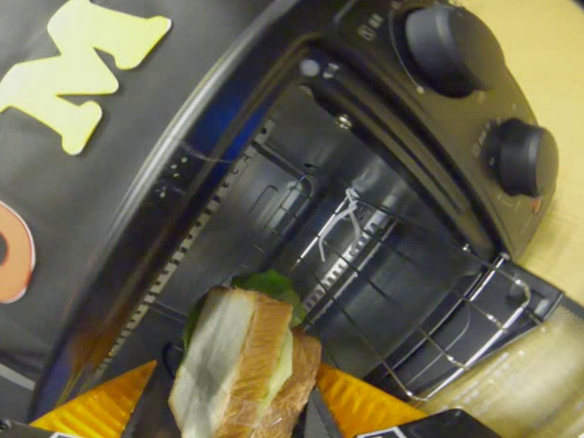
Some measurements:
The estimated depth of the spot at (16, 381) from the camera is 0.454 m.
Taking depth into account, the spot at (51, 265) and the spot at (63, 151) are 0.253 m apart.
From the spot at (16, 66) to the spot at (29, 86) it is 0.088 m.
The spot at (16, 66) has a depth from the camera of 0.377 m.
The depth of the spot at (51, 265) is 0.461 m.
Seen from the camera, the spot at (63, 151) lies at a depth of 0.436 m.
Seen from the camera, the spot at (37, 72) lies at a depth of 0.394 m.
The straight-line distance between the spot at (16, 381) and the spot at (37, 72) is 0.858 m.
